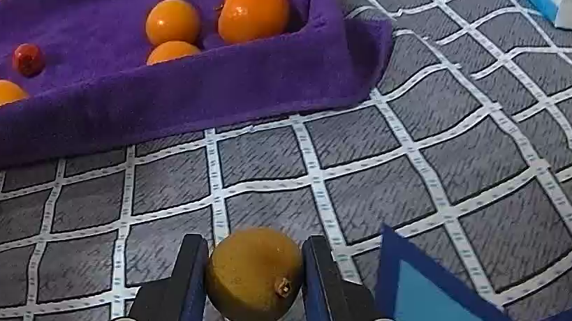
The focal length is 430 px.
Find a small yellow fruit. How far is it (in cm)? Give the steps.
Pixel: (255, 273)
Opposite edges: (211, 254), (296, 296)
Apparent size = sqrt((296 - 211)^2 + (296 - 254)^2) = 95 px
True size: about 2.3 cm
Distance = focal length * true size / apparent size = 430 * 2.3 / 95 = 10.4 cm
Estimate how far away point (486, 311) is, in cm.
11.9
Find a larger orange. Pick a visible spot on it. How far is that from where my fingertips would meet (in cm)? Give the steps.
Where the fingertips would meet: pixel (258, 257), depth: about 12.9 cm
Larger orange: pixel (255, 8), depth: about 22.5 cm
Ahead = object depth - fingertip depth = 22.5 - 12.9 = 9.6 cm
Right of the fingertips: about 0.0 cm
Down from the fingertips: about -10.7 cm
Straight-line distance = sqrt(ahead^2 + right^2 + down^2) = sqrt(9.6^2 + 0.0^2 + (-10.7)^2) = 14.4 cm
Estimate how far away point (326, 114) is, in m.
0.21
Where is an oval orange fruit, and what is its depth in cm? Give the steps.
Pixel: (174, 21)
Opposite edges: (145, 23), (200, 19)
Apparent size = sqrt((200 - 145)^2 + (23 - 19)^2) = 55 px
True size: about 3.4 cm
Distance = focal length * true size / apparent size = 430 * 3.4 / 55 = 26.6 cm
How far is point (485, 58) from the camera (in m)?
0.21
